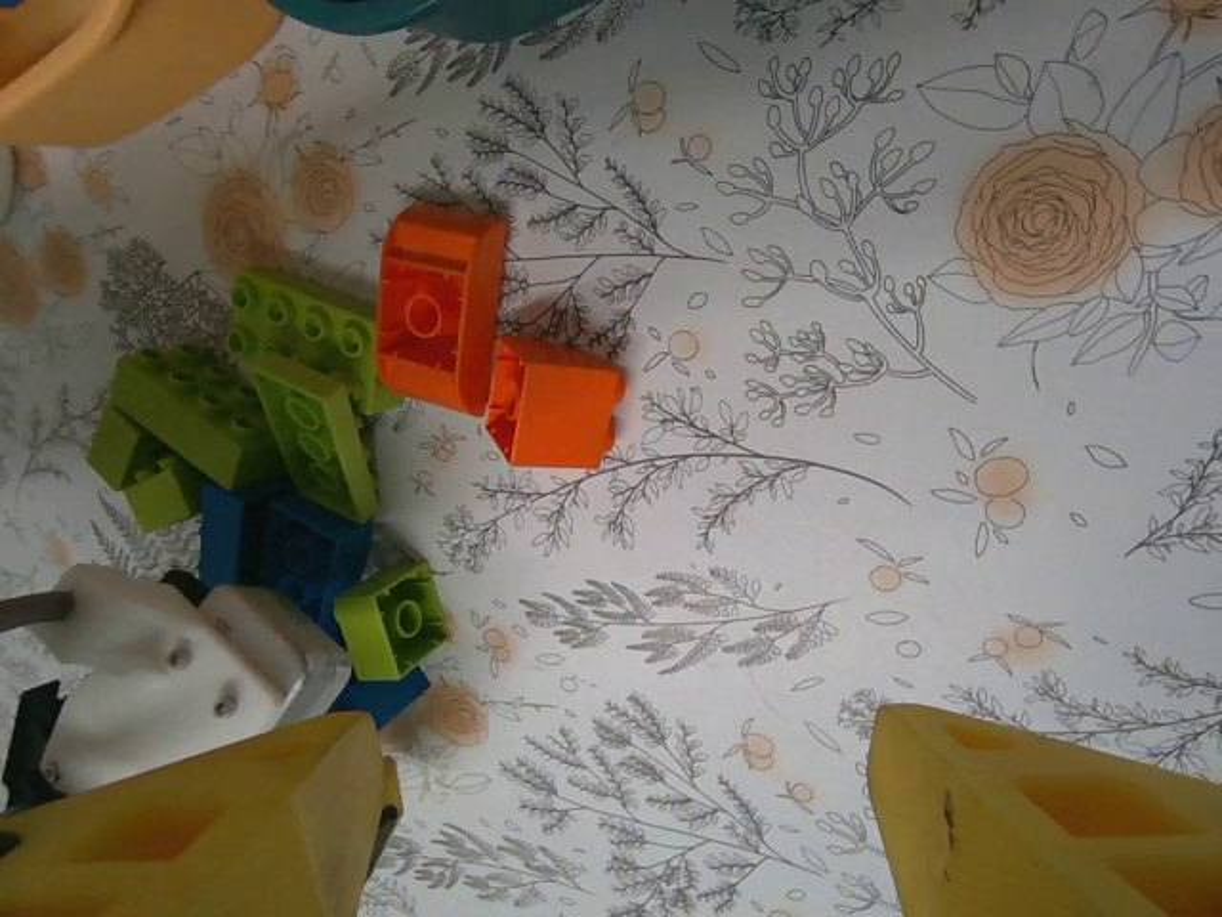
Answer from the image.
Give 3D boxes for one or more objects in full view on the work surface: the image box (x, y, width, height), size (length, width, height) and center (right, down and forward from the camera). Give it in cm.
1. orange toy block: [485, 336, 141, 132]; [4.3, 3.4, 3.2]; [-1.9, -1.8, 22.4] cm
2. orange toy block: [378, 204, 130, 212]; [5.9, 3.5, 2.4]; [-5.2, -4.7, 23.5] cm

